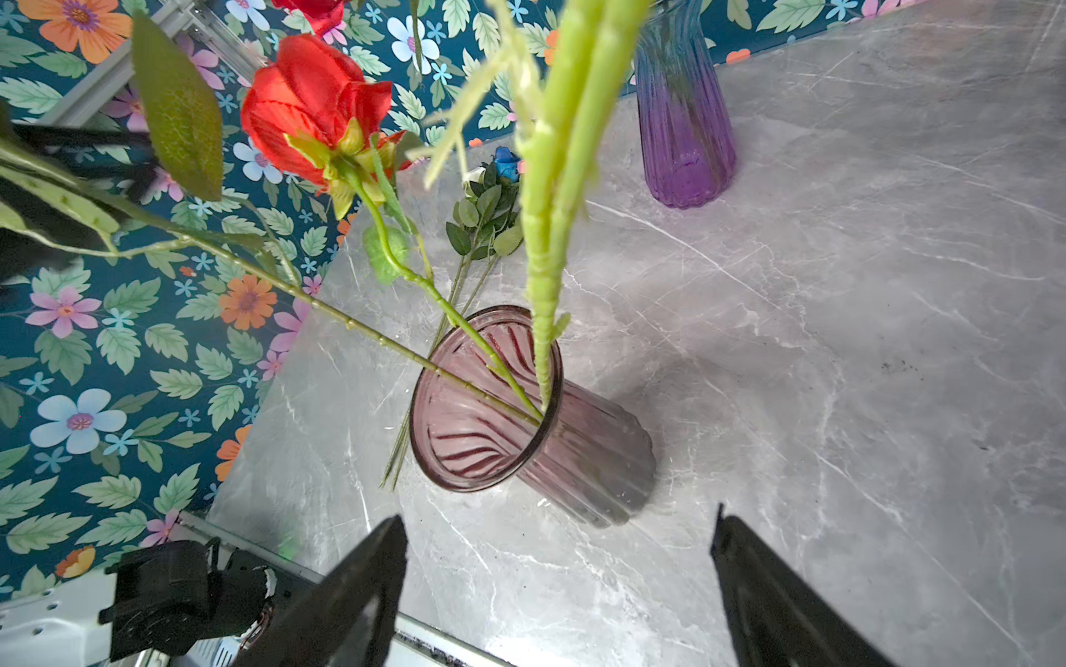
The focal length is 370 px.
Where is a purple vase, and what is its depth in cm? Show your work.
Location: (686, 133)
Opposite edges: (638, 108), (722, 97)
Size in the image = sqrt((722 - 638)**2 + (108 - 97)**2) = 85 px
True size ~ 8.5 cm
Distance from the camera = focal length * true size / size in the image = 370 * 8.5 / 85 = 37.0 cm
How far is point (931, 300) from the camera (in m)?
0.31
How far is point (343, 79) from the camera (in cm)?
18.2
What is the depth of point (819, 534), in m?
0.28
